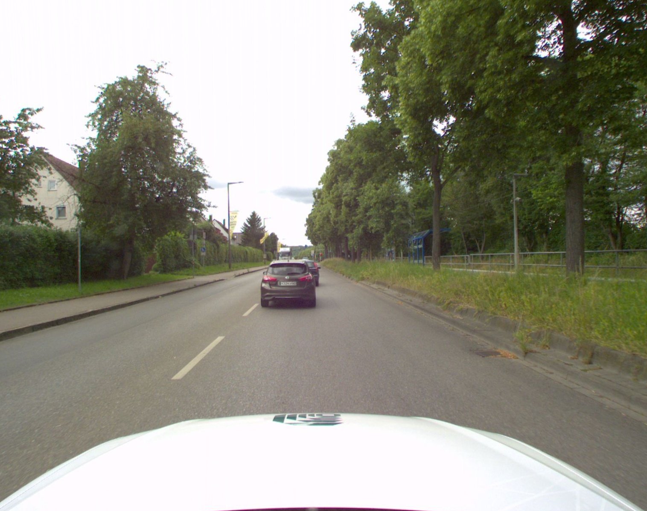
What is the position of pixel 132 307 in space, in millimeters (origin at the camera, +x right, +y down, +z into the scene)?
(-6891, 1852, 14517)

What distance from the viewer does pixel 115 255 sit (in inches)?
1057

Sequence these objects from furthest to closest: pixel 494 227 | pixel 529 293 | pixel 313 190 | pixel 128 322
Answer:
pixel 313 190, pixel 494 227, pixel 128 322, pixel 529 293

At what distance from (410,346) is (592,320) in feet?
8.89

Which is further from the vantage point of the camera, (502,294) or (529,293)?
(502,294)

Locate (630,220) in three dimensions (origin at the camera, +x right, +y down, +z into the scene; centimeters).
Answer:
(1975, -220, 2790)

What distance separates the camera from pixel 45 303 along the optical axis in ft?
45.5

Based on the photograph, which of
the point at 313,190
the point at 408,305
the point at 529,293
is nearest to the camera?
the point at 529,293

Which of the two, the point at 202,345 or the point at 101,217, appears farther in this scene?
the point at 101,217

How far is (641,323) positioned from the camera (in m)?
5.26

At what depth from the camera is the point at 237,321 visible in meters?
10.2

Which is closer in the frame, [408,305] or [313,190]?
[408,305]

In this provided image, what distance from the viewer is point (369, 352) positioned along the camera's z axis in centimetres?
688

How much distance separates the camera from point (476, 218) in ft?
153

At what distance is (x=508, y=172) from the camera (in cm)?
3716

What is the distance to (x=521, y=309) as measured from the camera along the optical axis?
7.84 metres

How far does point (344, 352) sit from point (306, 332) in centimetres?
203

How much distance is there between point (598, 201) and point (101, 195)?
3138 cm

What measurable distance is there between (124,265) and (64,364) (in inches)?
784

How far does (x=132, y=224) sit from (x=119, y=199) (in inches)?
72.7

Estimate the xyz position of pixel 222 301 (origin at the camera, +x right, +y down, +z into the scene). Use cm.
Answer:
(-386, 172, 1545)

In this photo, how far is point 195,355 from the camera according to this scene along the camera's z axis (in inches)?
260

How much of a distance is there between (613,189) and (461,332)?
82.0 feet
